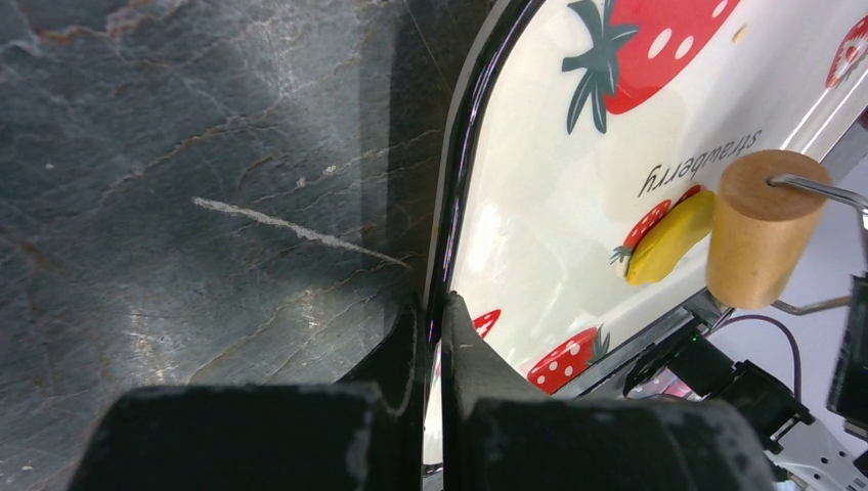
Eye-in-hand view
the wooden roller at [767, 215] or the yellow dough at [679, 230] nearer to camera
The wooden roller
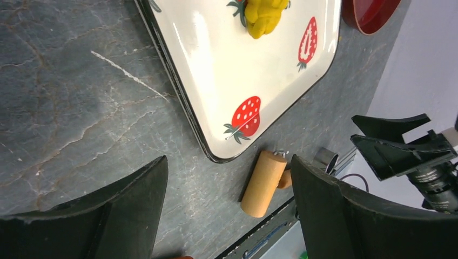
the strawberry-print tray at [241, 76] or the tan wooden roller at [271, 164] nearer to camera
The strawberry-print tray
